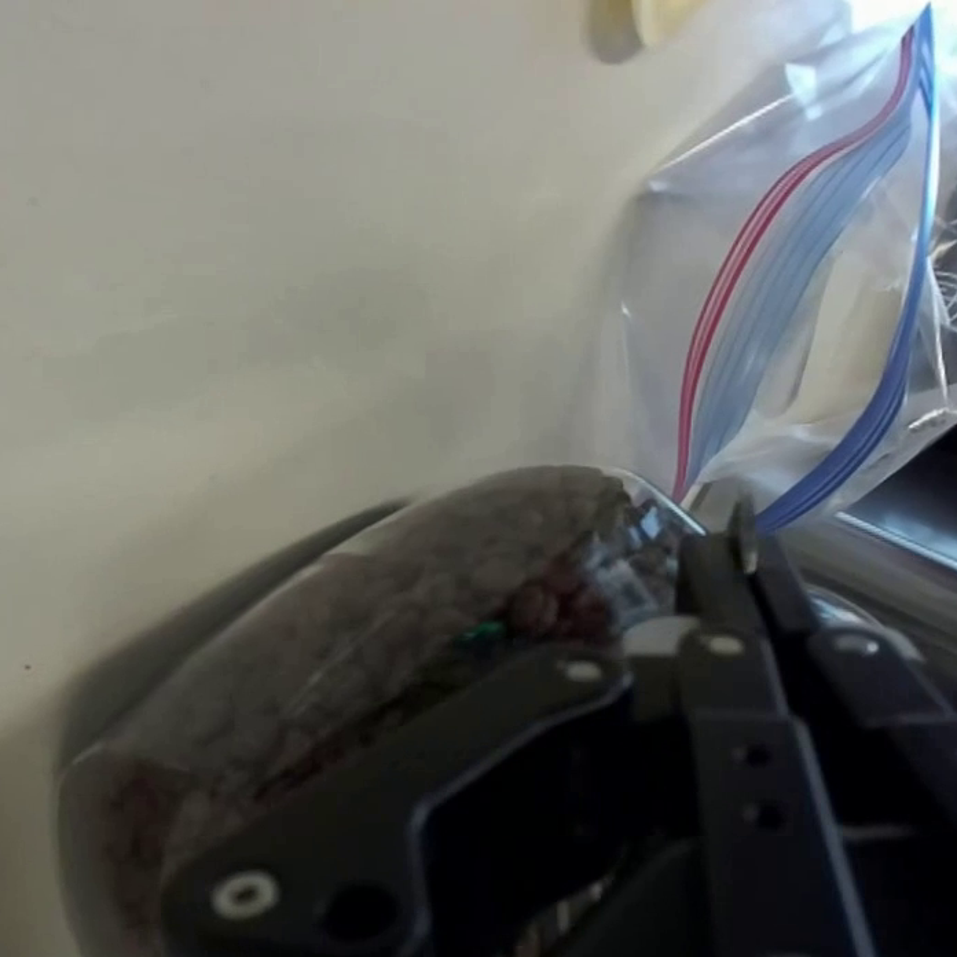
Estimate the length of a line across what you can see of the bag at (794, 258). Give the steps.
Actual span ≈ 13.5 cm
Edges: (703, 136), (930, 440)
Apparent span = √((930 − 703)² + (440 − 136)²) = 379 px
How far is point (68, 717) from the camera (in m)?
0.22
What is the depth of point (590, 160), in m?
0.30
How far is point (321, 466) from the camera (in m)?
0.26
